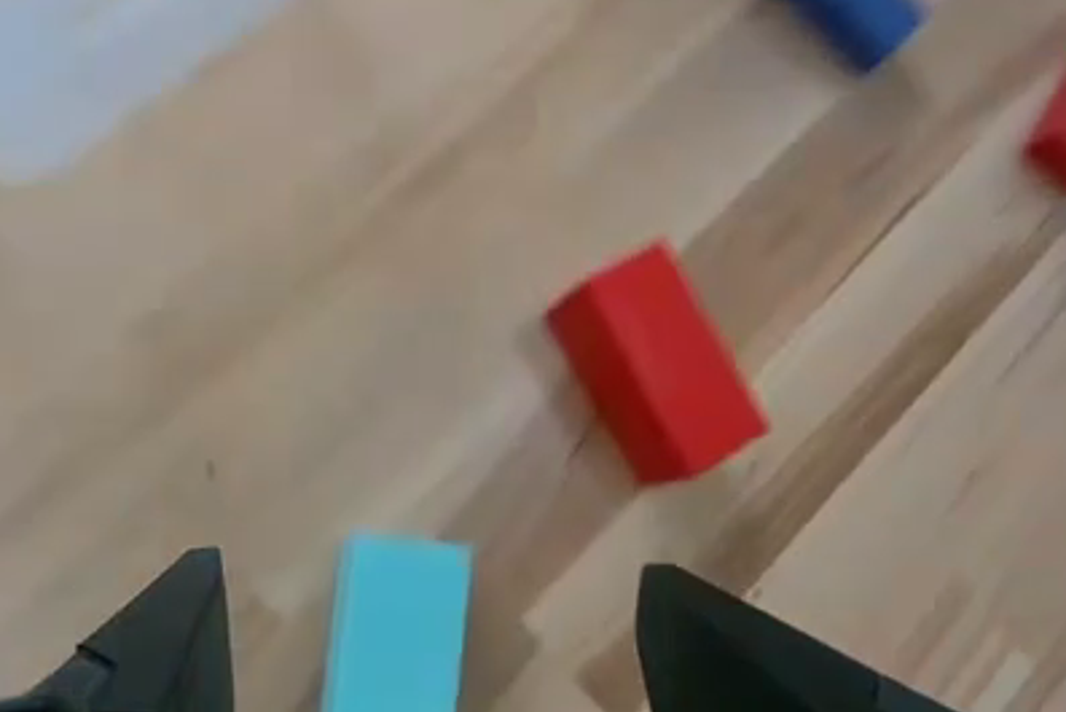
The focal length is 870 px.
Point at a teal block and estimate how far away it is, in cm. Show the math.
Pixel: (404, 581)
Edge pixels: (329, 661), (460, 675)
Apparent size = √((460 - 329)² + (675 - 661)²) = 132 px
True size ≈ 3.3 cm
Depth = focal length · true size / apparent size = 870 · 3.3 / 132 = 21.8 cm
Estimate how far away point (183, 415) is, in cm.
23.6
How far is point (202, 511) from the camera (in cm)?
23.4
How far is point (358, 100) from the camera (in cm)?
25.6
